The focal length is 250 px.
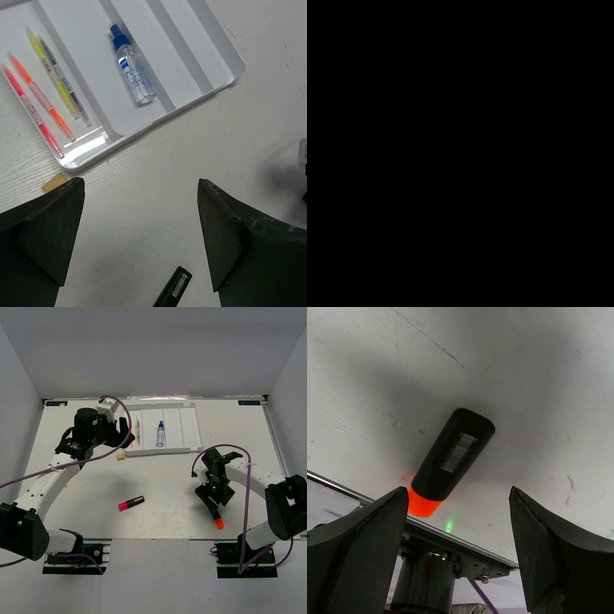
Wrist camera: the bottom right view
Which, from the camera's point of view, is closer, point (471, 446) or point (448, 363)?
point (448, 363)

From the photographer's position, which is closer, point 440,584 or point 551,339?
point 551,339

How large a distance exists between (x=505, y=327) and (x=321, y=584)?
102mm

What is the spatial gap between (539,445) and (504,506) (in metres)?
0.076

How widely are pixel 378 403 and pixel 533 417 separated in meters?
0.081

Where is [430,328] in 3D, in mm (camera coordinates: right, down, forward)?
(-12, -52, 99)

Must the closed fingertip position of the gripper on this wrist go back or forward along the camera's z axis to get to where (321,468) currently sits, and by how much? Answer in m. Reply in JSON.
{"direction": "forward", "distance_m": 0.046}

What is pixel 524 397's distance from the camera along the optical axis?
117mm

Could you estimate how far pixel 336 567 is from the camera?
7.0cm

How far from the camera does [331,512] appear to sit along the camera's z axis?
0.256m

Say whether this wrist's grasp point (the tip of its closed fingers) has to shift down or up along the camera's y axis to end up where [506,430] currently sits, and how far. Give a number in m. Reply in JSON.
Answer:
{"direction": "up", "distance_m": 0.035}

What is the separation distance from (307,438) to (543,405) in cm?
15.0

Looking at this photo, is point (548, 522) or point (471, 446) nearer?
point (548, 522)

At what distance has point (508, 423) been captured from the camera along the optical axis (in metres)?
0.131

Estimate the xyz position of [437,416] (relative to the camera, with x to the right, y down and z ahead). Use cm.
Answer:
(-1.2, -2.3, 13.5)

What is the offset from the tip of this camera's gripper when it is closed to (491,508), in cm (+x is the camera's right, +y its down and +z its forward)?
(2.7, 2.0, 5.6)

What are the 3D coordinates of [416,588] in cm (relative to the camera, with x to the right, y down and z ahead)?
(-4.3, 12.5, 24.4)

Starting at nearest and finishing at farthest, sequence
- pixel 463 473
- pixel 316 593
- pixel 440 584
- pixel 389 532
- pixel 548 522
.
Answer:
1. pixel 316 593
2. pixel 548 522
3. pixel 389 532
4. pixel 463 473
5. pixel 440 584

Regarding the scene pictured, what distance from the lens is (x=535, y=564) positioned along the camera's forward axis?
0.091 meters

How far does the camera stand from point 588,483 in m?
0.160

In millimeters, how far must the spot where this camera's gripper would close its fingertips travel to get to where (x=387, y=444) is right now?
55

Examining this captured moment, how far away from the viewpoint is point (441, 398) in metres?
0.125

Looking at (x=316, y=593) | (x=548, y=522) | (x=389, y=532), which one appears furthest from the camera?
(x=389, y=532)

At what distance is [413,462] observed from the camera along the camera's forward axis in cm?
17.1

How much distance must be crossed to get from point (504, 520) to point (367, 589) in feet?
0.483

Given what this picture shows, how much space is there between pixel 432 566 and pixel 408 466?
0.133 metres

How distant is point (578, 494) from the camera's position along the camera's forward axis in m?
0.171
